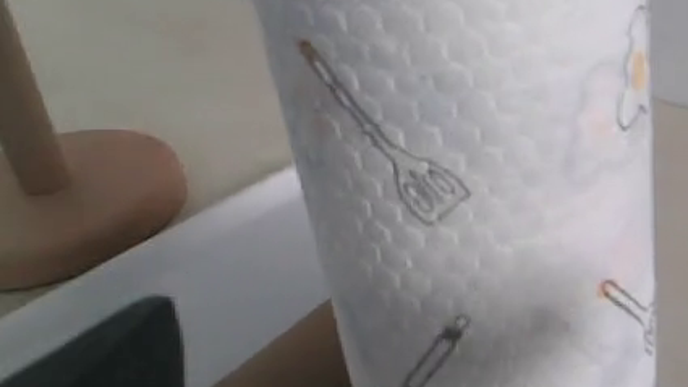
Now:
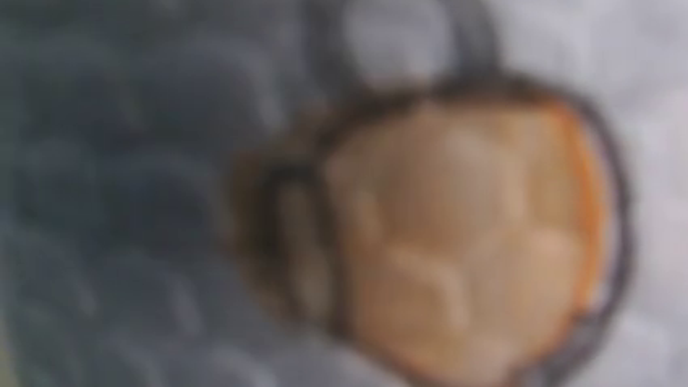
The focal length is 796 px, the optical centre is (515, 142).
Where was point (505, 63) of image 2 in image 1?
out of view
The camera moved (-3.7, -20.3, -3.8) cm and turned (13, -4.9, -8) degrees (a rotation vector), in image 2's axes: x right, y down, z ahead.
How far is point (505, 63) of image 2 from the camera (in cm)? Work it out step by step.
Match in image 1: out of view, so can't triangulate
Depth ≈ 5.1 cm
